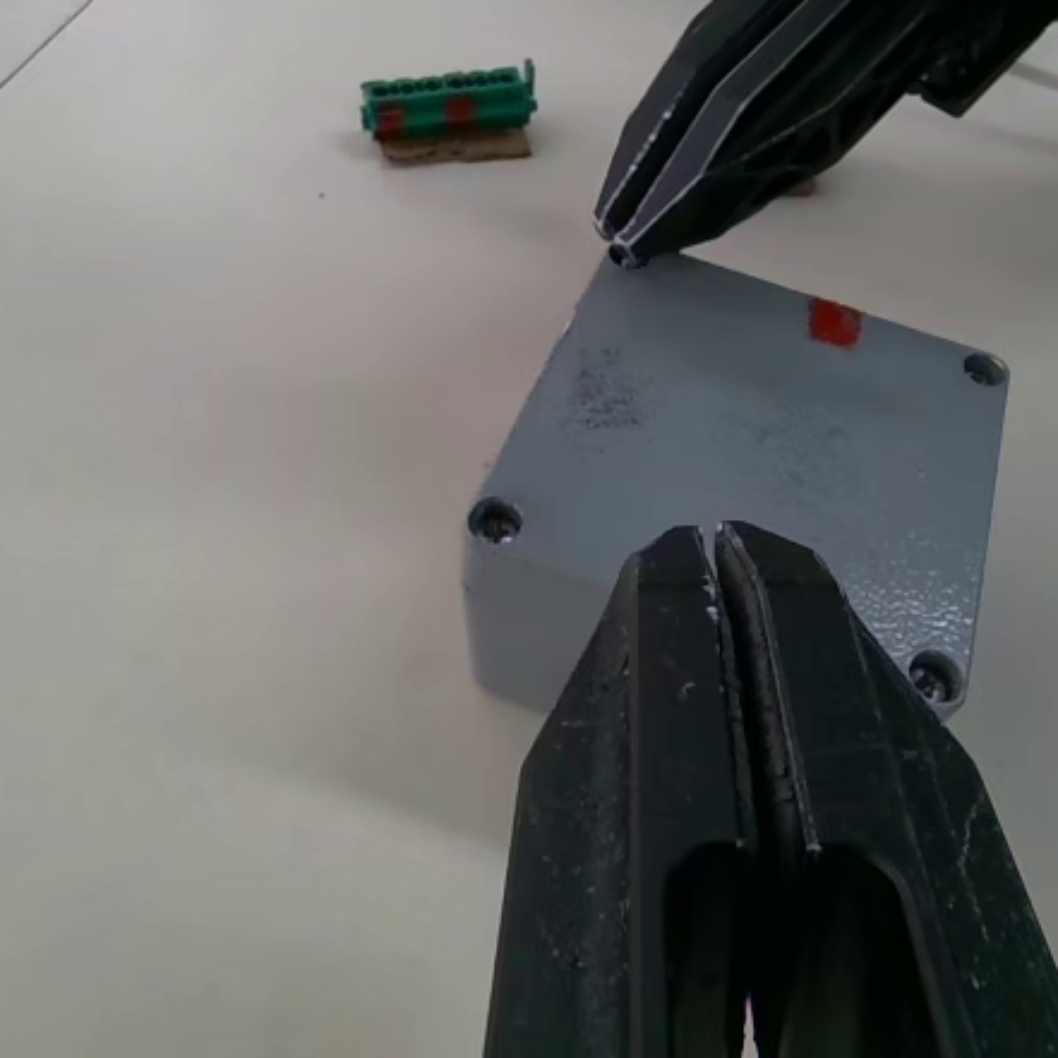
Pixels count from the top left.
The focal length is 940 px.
The green circuit strip at column 447, row 109 is approximately 15 mm in width.
Comparing the lid at column 790, row 423 with the green circuit strip at column 447, row 109, the nearer to the camera is the lid.
The estimated length of the green circuit strip at column 447, row 109 is 45 mm.
